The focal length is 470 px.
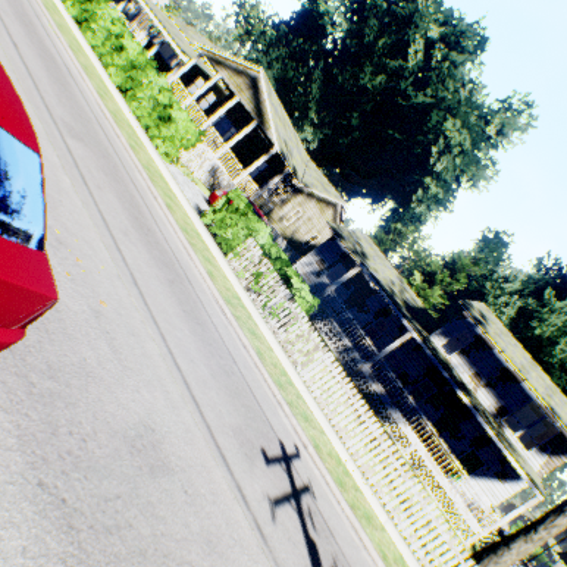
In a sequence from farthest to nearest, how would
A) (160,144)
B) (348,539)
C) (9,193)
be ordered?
(160,144) > (348,539) > (9,193)

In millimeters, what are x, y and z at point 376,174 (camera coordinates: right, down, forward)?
(13265, -15243, 67199)

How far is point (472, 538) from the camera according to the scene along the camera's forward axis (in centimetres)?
2212

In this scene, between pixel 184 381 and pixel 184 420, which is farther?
pixel 184 381

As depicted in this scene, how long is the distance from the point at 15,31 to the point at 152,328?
9.76 metres

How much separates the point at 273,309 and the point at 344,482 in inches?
239

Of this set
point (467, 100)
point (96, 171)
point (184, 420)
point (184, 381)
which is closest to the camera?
point (184, 420)

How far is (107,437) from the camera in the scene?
4.74 metres

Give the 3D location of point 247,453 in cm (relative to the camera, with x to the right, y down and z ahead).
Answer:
(-57, 274, 739)

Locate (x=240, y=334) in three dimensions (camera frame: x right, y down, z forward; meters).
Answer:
(-1.06, 1.29, 11.60)

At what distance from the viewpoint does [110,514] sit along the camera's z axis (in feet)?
13.3

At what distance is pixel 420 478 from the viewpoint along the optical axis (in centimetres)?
2370

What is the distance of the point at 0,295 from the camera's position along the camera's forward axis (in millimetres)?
3094

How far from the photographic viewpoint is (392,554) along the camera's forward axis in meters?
10.2

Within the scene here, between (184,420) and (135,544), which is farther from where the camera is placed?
(184,420)

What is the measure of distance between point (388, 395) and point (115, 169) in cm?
2119

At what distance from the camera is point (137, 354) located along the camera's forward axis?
645 centimetres

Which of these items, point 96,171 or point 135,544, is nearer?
point 135,544

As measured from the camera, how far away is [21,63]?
10909mm

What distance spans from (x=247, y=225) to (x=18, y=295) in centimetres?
1355

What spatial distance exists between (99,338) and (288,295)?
9.59 m

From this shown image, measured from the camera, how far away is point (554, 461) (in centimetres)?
2609

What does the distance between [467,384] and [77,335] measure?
2771 centimetres
